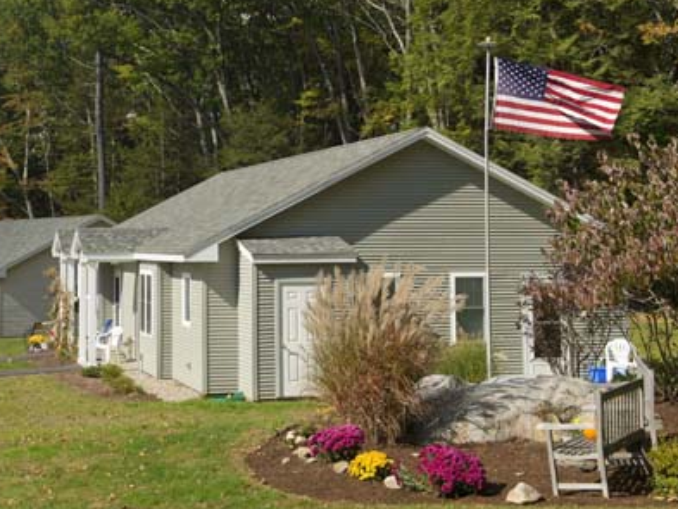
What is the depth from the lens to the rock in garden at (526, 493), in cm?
1095.3
